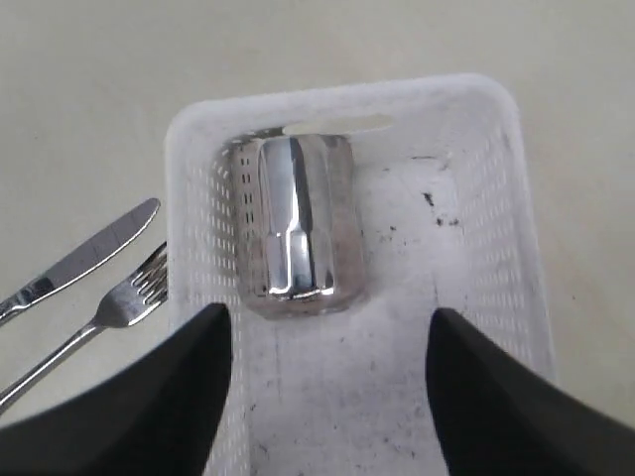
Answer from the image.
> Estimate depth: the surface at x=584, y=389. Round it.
Roughly 26 cm.
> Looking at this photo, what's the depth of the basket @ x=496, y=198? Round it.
Roughly 22 cm.
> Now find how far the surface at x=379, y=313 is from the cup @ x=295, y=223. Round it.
About 8 cm.
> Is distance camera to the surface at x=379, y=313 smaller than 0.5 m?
Yes
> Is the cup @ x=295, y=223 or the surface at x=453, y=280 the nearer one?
The cup @ x=295, y=223 is the nearer one.
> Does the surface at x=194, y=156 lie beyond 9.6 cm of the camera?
Yes
